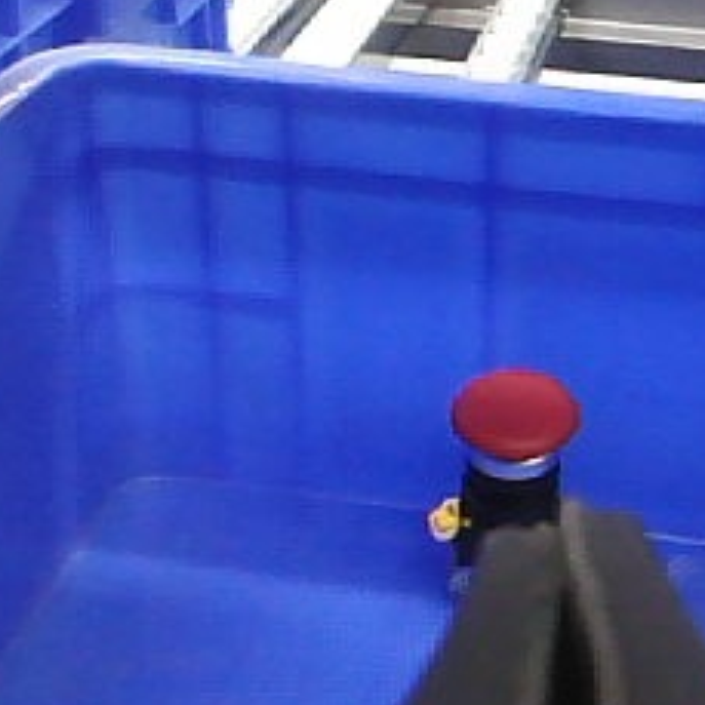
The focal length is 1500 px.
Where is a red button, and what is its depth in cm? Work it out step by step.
Location: (515, 410)
Edges: (451, 415), (580, 415)
Size in the image = 580 - 451 = 129 px
Physical size: about 3.7 cm
Depth = focal length * physical size / size in the image = 1500 * 3.7 / 129 = 43.0 cm
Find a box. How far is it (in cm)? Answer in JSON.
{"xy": [7, 577], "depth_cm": 44.4}
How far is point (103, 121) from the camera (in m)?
0.46
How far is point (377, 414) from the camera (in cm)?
49.2
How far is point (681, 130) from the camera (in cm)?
43.1
